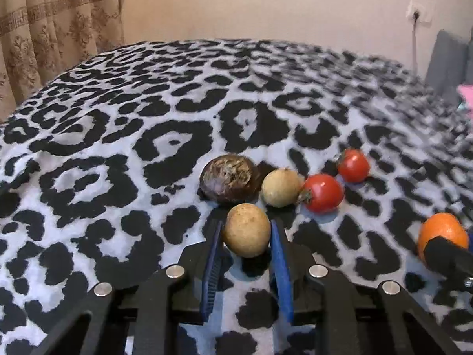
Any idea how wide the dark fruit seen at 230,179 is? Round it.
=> Close to 4 cm.
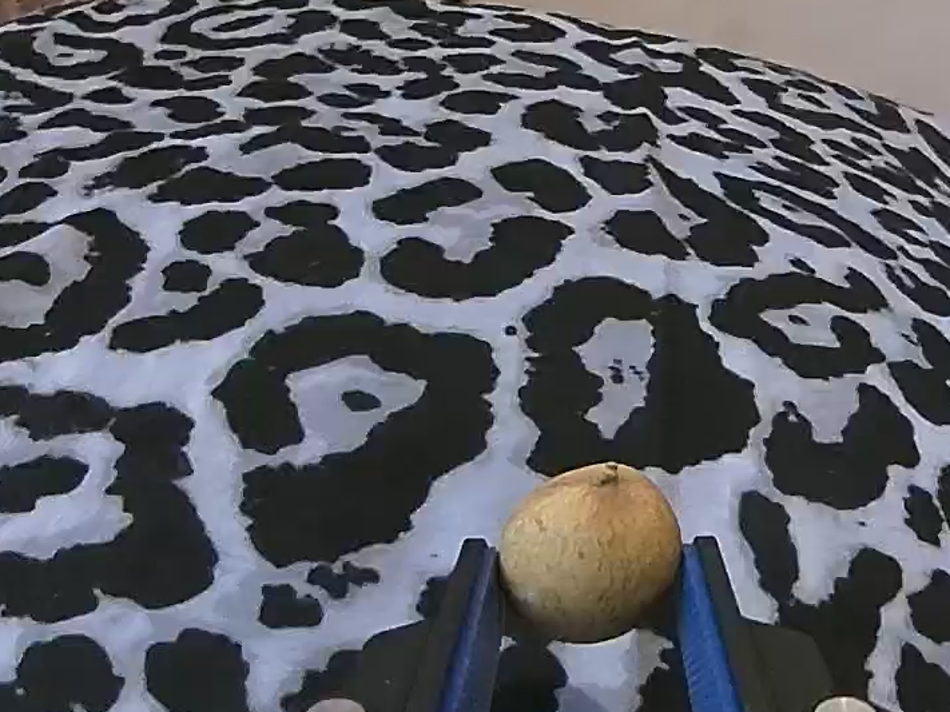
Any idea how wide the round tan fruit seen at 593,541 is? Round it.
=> Close to 3 cm.
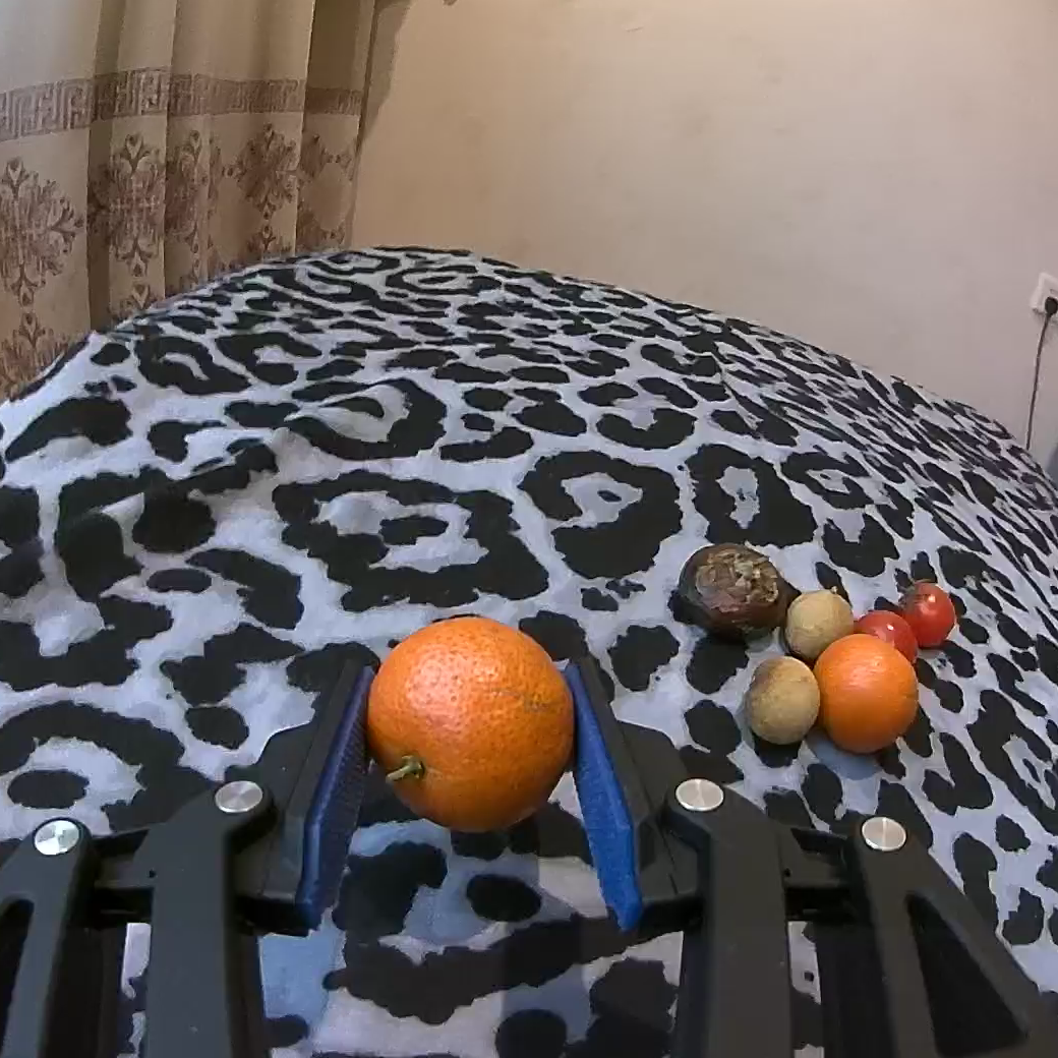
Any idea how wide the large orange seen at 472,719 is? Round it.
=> Close to 3 cm.
